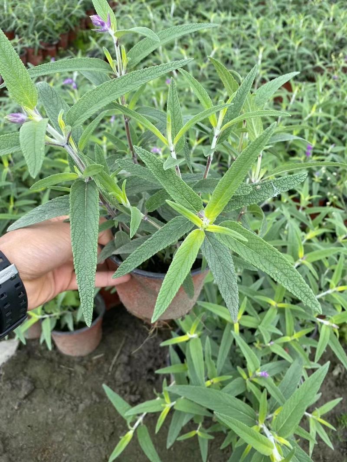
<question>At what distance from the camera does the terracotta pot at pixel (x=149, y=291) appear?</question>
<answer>~30.6 inches</answer>
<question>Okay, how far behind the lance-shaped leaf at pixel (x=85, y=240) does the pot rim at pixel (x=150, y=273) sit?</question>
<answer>~5.0 inches</answer>
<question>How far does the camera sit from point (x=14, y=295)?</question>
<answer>~29.6 inches</answer>
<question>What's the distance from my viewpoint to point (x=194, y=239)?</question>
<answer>~24.0 inches</answer>
